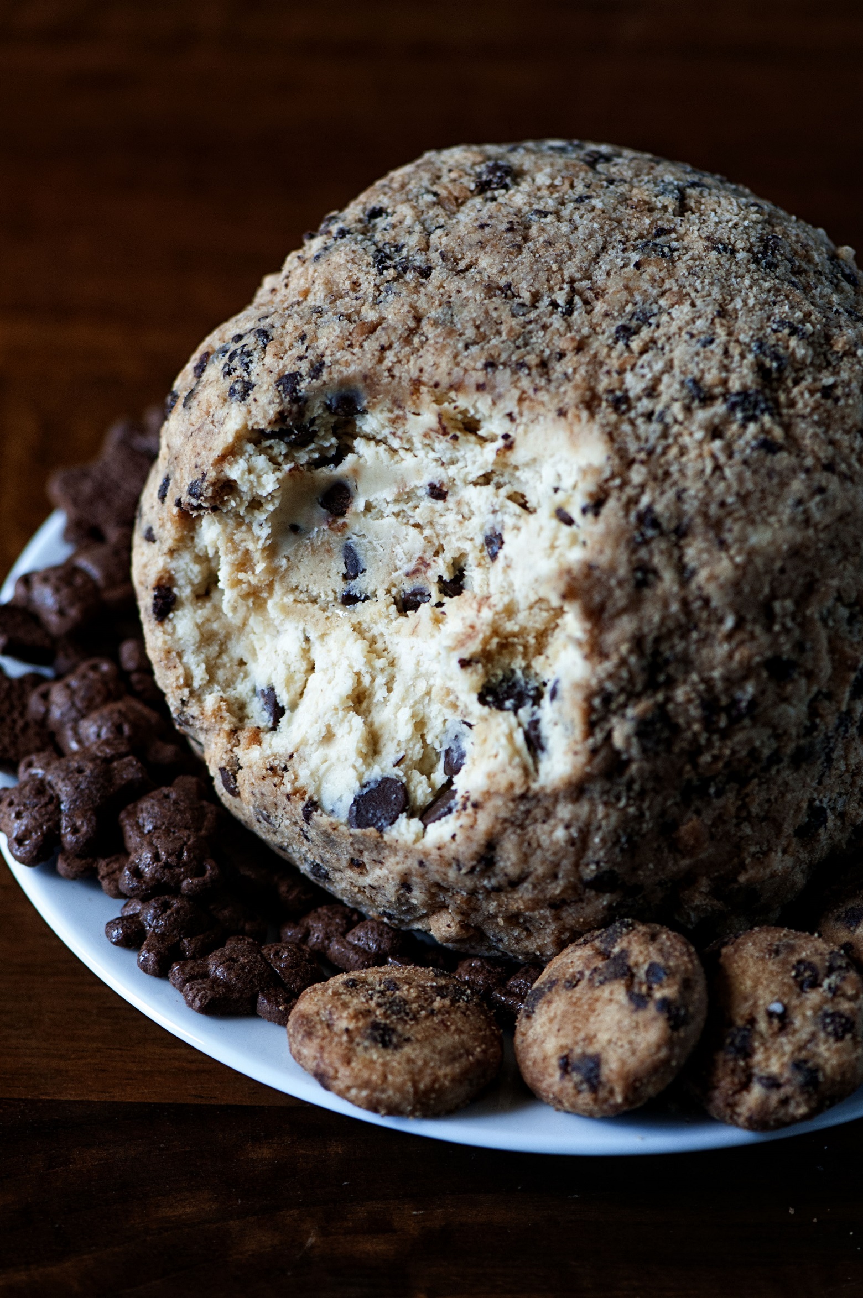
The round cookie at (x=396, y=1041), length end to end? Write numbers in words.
thirty-two millimetres
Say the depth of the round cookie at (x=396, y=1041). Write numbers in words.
two hundred ninety-one millimetres
